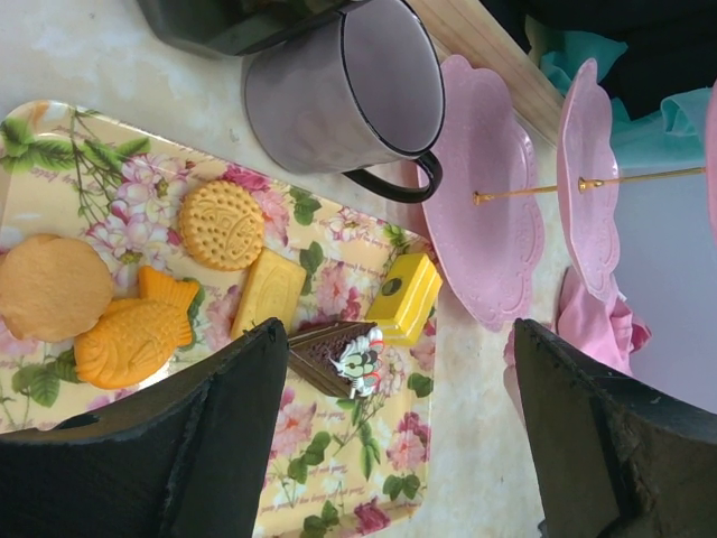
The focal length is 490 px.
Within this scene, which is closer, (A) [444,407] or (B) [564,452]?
(B) [564,452]

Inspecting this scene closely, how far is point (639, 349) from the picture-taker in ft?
2.306

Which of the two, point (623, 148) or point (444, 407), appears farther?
point (623, 148)

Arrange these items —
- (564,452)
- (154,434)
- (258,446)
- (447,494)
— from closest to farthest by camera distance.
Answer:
(154,434) → (564,452) → (258,446) → (447,494)

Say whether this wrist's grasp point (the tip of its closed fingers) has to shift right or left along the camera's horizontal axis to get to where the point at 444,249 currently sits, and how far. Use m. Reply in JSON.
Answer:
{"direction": "right", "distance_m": 0.063}

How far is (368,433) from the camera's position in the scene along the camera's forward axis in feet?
1.136

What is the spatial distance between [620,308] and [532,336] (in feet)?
1.976

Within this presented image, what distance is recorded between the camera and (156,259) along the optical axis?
0.245 metres

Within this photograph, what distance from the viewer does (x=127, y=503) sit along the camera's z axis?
0.216 feet

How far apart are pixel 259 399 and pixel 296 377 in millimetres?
184

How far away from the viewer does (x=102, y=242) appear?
228 mm

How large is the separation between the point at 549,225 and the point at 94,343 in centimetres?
56.3

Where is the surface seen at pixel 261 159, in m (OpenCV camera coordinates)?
(-0.058, -0.066, 0.298)

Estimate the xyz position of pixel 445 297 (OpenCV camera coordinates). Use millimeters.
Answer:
(80, 26, 436)

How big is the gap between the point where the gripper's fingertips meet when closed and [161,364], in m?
0.131

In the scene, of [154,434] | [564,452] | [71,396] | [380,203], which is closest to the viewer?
[154,434]

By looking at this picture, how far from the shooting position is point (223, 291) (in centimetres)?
26.9

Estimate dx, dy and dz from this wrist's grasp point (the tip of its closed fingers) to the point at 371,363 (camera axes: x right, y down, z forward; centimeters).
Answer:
(-0.5, 3.7, 14.1)

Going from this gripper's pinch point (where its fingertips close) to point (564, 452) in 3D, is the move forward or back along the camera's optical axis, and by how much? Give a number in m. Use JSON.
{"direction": "back", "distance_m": 0.048}

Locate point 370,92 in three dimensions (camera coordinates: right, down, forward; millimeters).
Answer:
(8, -113, 310)

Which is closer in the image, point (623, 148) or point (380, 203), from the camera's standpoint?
point (380, 203)

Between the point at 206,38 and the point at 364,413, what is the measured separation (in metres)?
0.250

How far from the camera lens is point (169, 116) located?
25.8 centimetres

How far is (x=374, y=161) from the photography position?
27.2cm

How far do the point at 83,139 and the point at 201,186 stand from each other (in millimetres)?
55

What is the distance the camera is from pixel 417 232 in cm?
40.7

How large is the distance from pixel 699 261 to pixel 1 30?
822 mm
